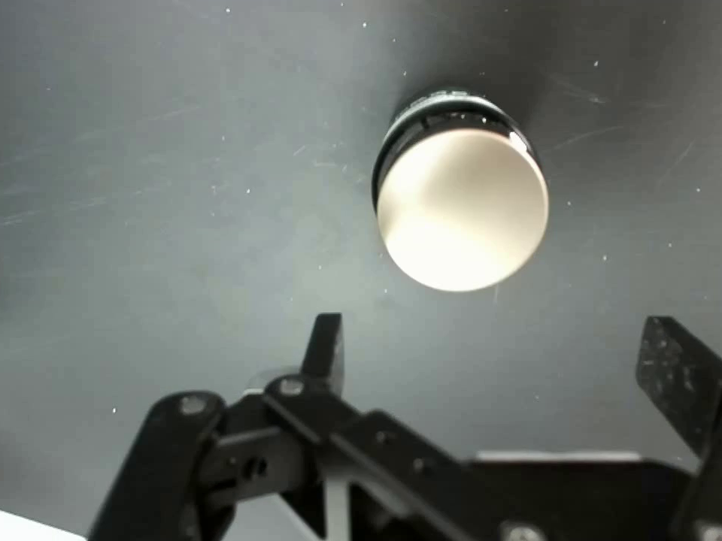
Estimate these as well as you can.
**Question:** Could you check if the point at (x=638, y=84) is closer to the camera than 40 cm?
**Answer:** yes

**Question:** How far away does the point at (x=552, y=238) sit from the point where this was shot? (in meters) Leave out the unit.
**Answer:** 0.294

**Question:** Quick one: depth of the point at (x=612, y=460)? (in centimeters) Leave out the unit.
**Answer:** 9.4

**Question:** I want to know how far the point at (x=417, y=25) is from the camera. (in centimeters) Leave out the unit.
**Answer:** 26.0

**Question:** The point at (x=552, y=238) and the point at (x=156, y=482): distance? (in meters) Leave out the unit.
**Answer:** 0.252

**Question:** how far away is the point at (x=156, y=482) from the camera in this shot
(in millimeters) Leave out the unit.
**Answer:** 89

